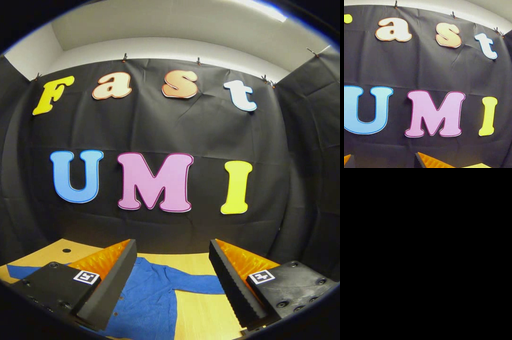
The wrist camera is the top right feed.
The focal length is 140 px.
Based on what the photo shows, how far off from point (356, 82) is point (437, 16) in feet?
2.468

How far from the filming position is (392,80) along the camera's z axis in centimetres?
70.4

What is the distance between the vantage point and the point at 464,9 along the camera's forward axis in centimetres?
95.8

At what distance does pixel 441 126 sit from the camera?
2.455 feet

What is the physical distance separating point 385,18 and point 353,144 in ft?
3.026

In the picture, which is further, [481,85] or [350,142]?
[481,85]

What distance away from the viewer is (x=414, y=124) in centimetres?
69.9

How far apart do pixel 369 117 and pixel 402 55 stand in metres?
0.431

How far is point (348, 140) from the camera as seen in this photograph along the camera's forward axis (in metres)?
0.585

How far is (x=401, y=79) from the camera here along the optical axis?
0.720 meters

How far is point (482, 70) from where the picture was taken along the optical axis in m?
0.856

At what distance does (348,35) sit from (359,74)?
0.312m

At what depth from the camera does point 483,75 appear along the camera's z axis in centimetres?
85.8

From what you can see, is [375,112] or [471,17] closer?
[375,112]

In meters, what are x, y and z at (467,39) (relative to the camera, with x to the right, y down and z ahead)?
(0.298, -0.352, 0.865)

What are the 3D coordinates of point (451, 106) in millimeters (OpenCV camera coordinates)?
(142, 141, 771)

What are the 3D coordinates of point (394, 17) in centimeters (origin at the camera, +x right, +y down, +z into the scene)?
(-17.9, -51.2, 77.5)

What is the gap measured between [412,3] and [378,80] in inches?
28.00

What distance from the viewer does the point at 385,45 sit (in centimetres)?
72.5

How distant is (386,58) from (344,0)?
27.77 inches
